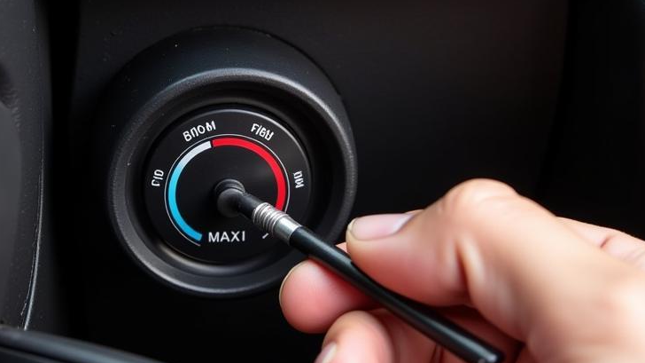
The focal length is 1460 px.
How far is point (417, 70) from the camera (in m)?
0.425
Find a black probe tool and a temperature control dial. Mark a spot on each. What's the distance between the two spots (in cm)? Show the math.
Black probe tool: pixel (353, 275), depth ≈ 35.6 cm
Temperature control dial: pixel (213, 164), depth ≈ 41.2 cm
Difference in the image plane ≈ 4.4 cm
Depth difference = 41.2 - 35.6 = 5.6 cm
Distance = √(difference in the image plane² + depth difference²) = √(4.4² + 5.6²) = 7.1 cm
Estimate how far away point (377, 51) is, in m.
0.422
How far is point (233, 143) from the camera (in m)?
0.412
